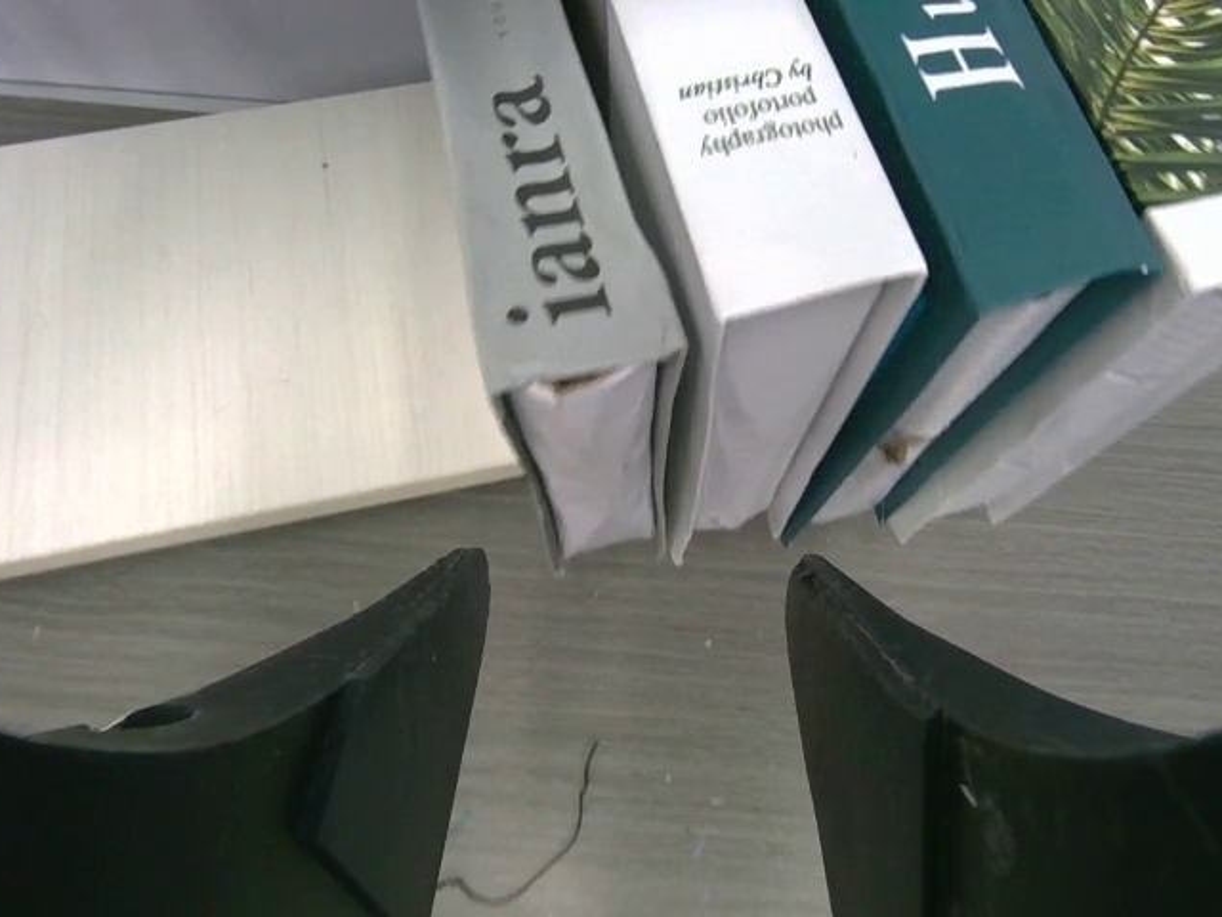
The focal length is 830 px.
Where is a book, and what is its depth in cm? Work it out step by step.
Location: (577, 323)
Opposite edges: (470, 287), (645, 238)
Size in the image = √((645 - 470)² + (287 - 238)²) = 182 px
Actual size ≈ 3.7 cm
Distance from the camera = focal length × actual size / size in the image = 830 × 3.7 / 182 = 16.9 cm
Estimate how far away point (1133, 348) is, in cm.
16.9
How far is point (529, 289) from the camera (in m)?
0.169
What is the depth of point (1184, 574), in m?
0.375
